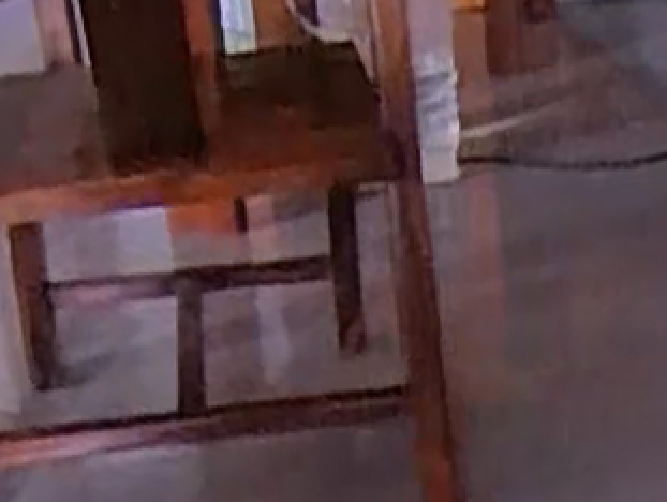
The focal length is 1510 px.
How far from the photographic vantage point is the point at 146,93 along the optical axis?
144.6 centimetres

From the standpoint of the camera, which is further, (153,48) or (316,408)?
(316,408)

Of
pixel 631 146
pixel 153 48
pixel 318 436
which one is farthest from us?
pixel 631 146

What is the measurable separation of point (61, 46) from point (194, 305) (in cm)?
88.5

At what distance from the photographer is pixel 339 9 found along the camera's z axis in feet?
9.33

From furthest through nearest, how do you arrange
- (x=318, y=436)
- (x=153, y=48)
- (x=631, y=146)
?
(x=631, y=146)
(x=318, y=436)
(x=153, y=48)

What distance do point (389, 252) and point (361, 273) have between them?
73 millimetres

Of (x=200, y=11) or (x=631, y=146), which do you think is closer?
(x=200, y=11)

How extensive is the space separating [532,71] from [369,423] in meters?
1.51

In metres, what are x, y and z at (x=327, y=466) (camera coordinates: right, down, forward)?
(-0.007, 0.227, 1.600)

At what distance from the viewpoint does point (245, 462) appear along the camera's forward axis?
162.6cm

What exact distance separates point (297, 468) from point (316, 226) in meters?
0.71

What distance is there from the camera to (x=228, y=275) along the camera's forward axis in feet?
6.71

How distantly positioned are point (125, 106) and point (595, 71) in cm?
151.0

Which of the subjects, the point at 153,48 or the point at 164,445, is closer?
the point at 153,48

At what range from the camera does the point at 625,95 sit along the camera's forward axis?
2860mm

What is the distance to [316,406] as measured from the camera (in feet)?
5.22

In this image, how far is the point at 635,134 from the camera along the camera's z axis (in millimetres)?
2807

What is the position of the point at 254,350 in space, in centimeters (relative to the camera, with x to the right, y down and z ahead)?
(-11.2, 14.0, 213.9)

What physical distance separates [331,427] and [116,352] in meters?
0.47

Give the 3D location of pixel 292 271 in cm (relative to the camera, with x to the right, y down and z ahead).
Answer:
(-5.3, 2.6, 197.7)

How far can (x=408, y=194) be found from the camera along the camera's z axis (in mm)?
1761

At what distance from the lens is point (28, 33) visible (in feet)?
8.26
